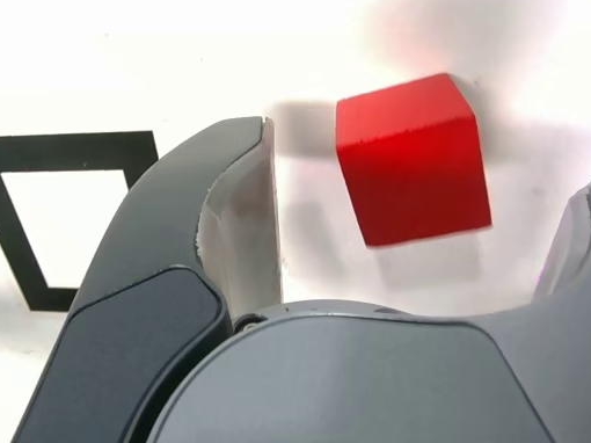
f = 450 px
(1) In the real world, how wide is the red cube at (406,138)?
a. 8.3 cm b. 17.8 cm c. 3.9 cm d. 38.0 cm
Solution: c. 3.9 cm
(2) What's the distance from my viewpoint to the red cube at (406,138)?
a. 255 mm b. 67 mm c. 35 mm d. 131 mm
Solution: d. 131 mm
